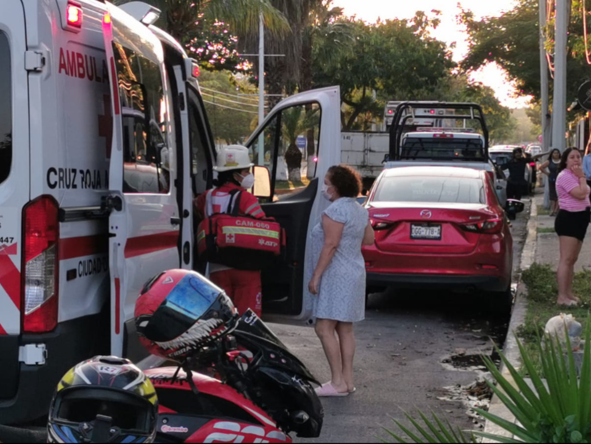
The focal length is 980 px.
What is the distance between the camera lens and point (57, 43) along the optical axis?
486 centimetres

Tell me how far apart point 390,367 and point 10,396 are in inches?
144

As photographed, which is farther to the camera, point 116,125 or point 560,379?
point 116,125

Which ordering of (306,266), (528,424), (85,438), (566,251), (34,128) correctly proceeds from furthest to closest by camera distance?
(566,251), (306,266), (34,128), (528,424), (85,438)

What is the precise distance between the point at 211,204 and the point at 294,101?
3.37 feet

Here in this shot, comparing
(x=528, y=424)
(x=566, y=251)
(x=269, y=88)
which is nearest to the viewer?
(x=528, y=424)

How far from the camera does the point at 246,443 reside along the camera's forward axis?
321 cm

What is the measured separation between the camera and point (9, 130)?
15.5 feet

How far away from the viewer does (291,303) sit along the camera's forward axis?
23.2ft

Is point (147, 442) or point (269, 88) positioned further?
point (269, 88)

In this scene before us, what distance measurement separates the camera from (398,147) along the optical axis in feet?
66.4

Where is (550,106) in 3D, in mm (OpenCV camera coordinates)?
(11232, -5109, 42977)

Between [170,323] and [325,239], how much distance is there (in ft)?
11.2

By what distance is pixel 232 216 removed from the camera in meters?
6.60

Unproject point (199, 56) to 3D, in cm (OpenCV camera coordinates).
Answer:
(-375, -648, 3856)

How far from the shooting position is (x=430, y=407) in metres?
6.44

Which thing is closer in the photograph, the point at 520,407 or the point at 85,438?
the point at 85,438

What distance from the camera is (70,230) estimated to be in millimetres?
4917

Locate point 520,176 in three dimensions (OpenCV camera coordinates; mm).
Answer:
(6063, -1234, 26226)

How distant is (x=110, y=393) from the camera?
280 cm

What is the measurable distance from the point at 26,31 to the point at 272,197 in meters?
3.02

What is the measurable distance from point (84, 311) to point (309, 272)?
216 centimetres

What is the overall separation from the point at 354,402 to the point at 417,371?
3.80ft
